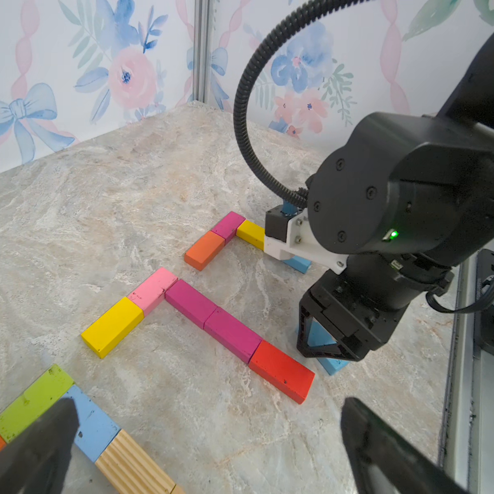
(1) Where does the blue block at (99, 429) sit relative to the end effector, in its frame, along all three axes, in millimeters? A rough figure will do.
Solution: 94 left, 143 down, 82 forward
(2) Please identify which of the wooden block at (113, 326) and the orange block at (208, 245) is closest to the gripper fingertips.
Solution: wooden block
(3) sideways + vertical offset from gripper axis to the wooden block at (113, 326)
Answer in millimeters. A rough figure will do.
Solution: 104 left, 114 down
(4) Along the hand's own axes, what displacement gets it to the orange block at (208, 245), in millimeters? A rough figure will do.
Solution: 2 left, 83 down, 290 forward
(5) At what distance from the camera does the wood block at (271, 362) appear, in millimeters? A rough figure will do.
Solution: 283
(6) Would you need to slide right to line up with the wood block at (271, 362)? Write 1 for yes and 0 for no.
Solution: 1
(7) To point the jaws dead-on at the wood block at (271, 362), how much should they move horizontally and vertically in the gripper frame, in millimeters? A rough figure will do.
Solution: 63 right, 135 down
